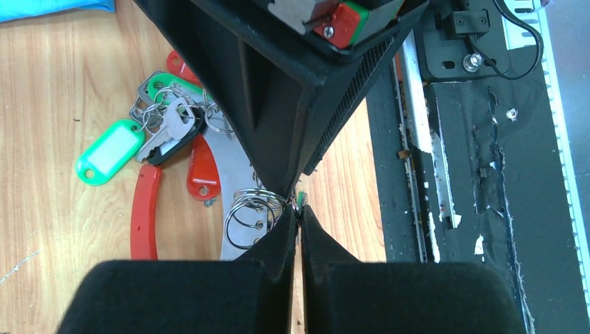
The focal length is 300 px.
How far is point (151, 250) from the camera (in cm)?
18.0
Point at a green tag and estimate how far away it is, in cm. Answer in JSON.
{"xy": [115, 146], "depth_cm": 18.9}
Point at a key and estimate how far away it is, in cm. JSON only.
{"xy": [174, 129], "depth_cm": 18.1}
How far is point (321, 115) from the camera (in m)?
0.08
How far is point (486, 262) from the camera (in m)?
0.22
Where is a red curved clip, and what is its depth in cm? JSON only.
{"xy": [144, 250], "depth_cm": 17.9}
